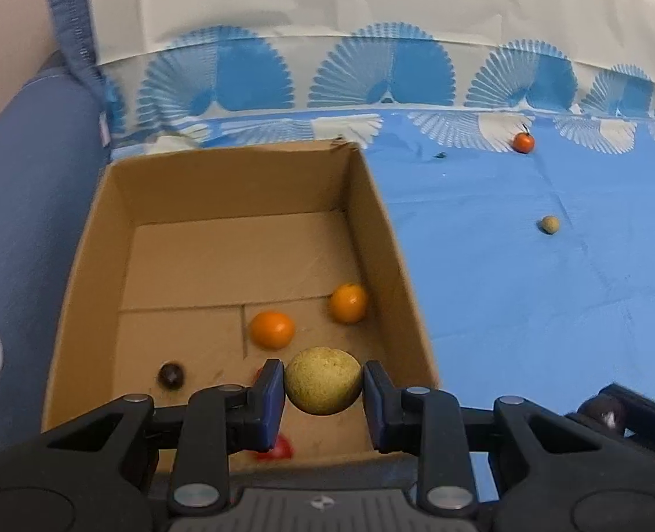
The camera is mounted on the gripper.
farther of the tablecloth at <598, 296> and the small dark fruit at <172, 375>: tablecloth
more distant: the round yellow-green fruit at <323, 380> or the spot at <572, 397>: spot at <572, 397>
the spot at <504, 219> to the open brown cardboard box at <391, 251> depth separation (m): 0.199
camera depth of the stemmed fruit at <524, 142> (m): 0.659
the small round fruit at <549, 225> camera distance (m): 0.551
